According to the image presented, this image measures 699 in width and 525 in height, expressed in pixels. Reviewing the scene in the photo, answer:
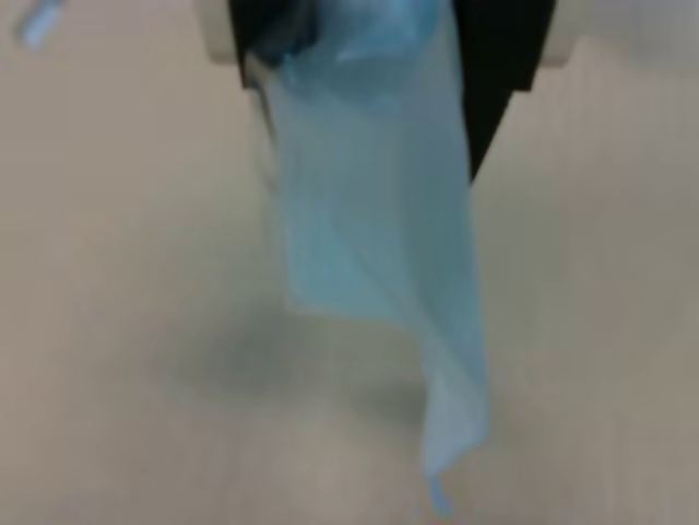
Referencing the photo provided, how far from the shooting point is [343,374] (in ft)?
0.563

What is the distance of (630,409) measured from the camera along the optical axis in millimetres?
168

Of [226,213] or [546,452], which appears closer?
[546,452]

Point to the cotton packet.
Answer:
[377, 229]

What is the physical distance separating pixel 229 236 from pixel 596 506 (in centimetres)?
11.7

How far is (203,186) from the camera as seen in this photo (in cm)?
20.5

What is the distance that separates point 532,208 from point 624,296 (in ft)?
0.122

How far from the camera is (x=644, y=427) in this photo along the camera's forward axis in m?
0.166

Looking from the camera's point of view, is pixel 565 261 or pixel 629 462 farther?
pixel 565 261

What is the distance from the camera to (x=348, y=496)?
6.12 inches

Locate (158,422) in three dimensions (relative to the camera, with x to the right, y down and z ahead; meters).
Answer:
(-0.047, 0.039, 0.163)

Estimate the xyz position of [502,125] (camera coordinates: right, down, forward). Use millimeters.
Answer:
(50, -45, 224)

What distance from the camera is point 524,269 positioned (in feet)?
0.629

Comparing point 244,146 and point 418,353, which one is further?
point 244,146

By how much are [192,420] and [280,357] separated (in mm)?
26

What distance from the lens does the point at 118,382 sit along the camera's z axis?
0.169 metres

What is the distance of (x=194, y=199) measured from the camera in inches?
7.95

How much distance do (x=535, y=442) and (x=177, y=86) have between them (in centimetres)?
16.0
